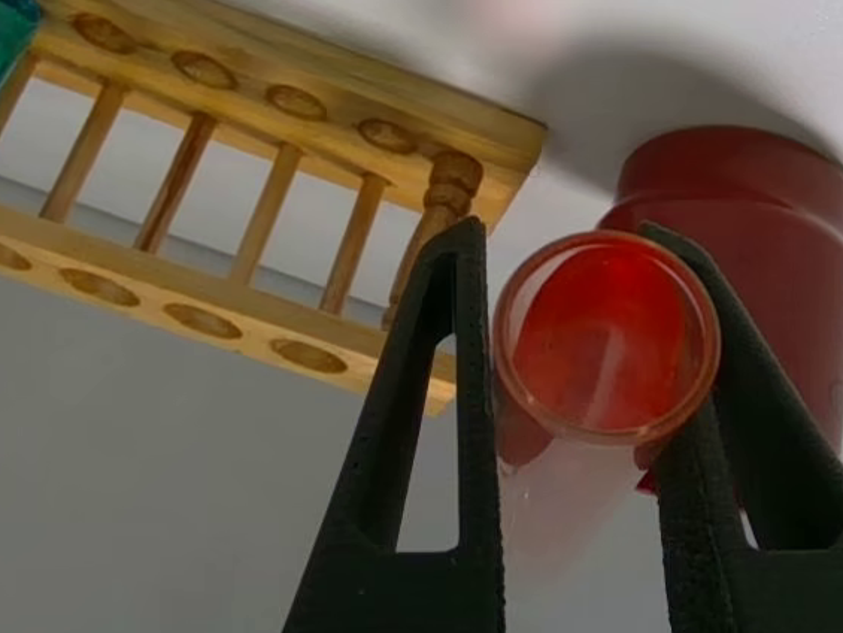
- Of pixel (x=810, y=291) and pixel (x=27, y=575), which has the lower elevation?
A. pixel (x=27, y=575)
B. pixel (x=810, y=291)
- B.
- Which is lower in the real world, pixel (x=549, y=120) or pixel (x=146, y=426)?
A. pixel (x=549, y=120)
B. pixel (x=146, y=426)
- A.
